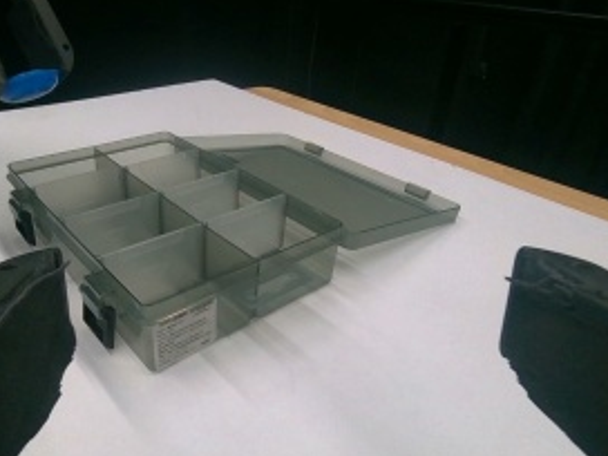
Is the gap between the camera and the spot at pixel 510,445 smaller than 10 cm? no
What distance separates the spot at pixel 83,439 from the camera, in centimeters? roughly 18.4 cm
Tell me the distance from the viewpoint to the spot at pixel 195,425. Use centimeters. roughly 19.7 cm
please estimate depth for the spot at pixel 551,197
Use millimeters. roughly 476 mm
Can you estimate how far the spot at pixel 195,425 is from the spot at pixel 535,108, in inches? roughly 63.2 in
